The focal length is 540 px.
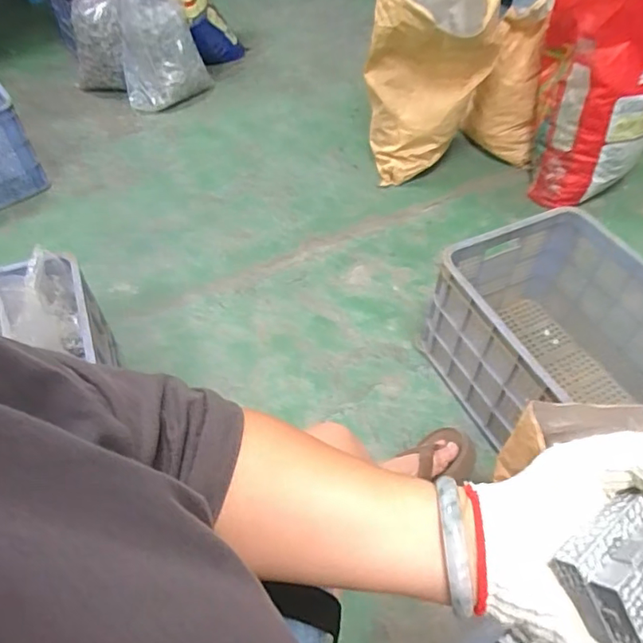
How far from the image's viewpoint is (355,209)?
62.16 inches

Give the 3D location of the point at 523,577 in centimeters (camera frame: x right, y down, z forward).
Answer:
(9.5, 12.0, 25.9)

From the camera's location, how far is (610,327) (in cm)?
116.4

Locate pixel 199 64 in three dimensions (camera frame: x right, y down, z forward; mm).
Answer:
(-449, -942, 1954)

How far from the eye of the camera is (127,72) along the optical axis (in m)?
1.885

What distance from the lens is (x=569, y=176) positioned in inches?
58.49

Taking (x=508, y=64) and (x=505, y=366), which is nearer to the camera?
(x=505, y=366)

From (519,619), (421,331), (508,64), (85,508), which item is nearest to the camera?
(85,508)

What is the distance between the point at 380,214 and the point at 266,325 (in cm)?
50.6

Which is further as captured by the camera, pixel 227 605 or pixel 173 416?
pixel 173 416

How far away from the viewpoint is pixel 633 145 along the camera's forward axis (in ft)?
4.611

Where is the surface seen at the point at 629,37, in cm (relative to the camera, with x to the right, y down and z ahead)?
(69.0, -64.1, 124.1)

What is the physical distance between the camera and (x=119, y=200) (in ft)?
5.468

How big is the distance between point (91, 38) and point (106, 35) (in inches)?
2.69

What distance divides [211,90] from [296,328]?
120.8 cm

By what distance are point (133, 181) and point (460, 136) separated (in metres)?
1.046

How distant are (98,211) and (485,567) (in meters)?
1.621

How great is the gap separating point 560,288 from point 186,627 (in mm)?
1223

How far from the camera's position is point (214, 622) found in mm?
182

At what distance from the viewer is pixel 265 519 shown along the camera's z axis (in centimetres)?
27.5

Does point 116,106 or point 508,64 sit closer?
point 508,64

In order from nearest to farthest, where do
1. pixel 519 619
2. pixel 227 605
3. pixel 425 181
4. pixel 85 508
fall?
pixel 85 508 → pixel 227 605 → pixel 519 619 → pixel 425 181

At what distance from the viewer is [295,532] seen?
0.901 feet
